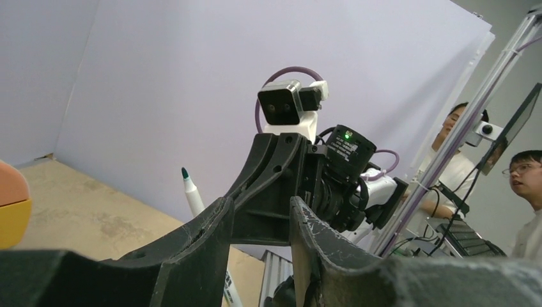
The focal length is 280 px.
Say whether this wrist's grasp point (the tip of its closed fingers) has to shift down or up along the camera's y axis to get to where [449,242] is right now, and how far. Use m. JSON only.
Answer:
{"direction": "down", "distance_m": 0.173}

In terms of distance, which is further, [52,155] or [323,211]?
[52,155]

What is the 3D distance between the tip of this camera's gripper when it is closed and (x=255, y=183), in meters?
0.08

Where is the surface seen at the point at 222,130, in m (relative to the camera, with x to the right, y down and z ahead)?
(-0.152, -0.074, 0.797)

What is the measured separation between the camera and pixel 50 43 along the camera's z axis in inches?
26.23

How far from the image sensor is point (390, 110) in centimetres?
81.3

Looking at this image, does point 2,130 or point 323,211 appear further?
point 2,130

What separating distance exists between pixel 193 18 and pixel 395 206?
2.265 feet

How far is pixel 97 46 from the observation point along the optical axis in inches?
30.39

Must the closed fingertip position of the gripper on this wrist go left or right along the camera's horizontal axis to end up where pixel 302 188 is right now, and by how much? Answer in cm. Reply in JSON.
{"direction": "right", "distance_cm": 3.3}

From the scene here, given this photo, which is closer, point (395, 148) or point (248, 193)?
point (248, 193)

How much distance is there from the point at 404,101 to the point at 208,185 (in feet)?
2.09

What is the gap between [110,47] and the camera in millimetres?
769

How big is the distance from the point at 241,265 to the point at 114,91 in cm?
62.1

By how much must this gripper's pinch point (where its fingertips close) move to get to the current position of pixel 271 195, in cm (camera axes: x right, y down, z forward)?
(0.5, 1.0, 8.9)

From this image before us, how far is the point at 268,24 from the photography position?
0.74 meters

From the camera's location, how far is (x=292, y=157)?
0.24 m

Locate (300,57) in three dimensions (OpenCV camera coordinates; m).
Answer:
(0.071, -0.275, 0.769)

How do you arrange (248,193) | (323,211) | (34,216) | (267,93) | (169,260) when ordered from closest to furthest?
(169,260)
(248,193)
(267,93)
(323,211)
(34,216)

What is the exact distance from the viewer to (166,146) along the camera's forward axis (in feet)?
2.68

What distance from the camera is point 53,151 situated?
2.771 feet

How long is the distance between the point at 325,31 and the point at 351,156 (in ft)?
1.86

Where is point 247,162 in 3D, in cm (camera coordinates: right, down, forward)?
(-2.5, 0.5, 25.6)

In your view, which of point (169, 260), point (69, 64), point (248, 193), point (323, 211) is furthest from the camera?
point (69, 64)

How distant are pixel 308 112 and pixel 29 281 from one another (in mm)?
268

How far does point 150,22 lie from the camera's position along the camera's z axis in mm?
749

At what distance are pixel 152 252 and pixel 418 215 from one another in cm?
91.7
